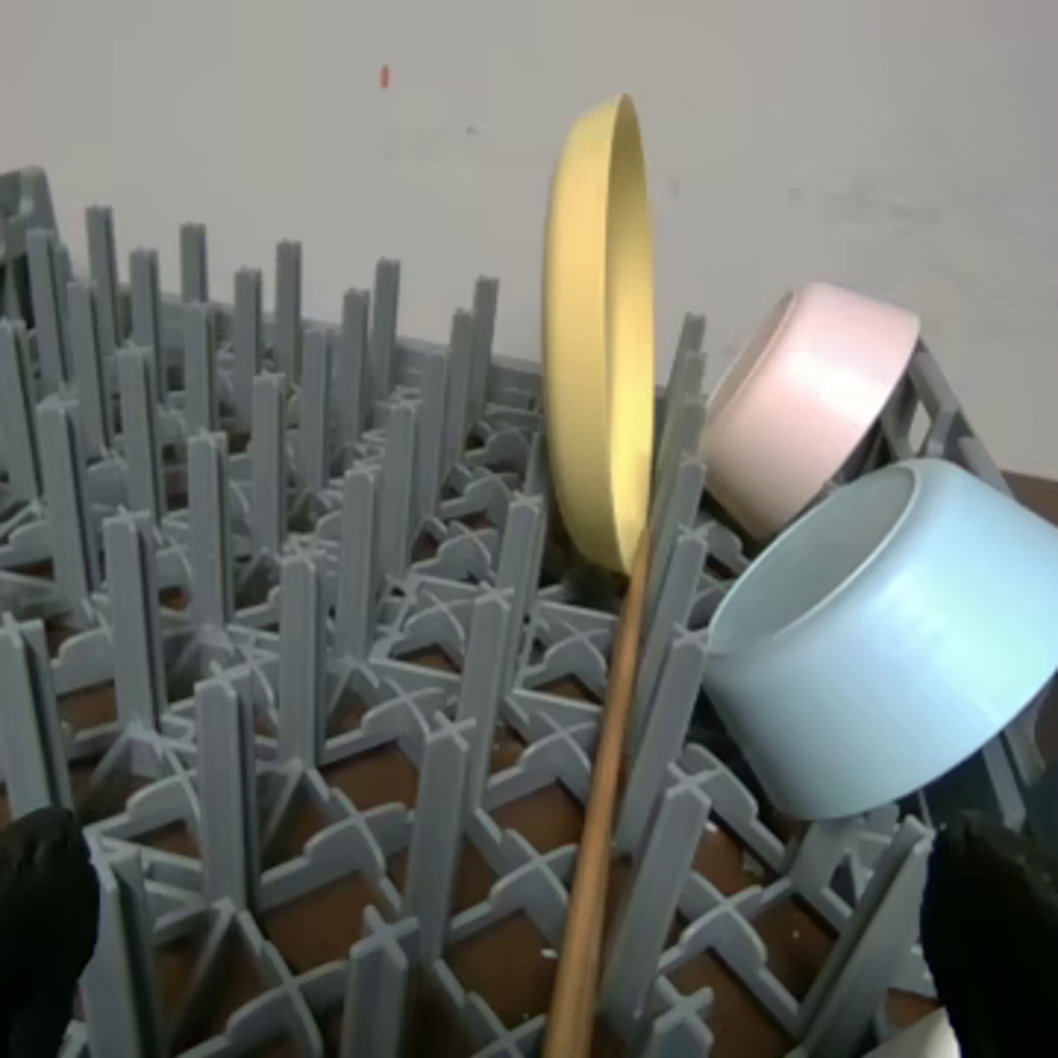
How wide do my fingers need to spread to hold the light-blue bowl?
4 inches, roughly.
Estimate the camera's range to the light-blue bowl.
The depth is 9 inches.
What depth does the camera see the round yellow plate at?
Roughly 12 inches.
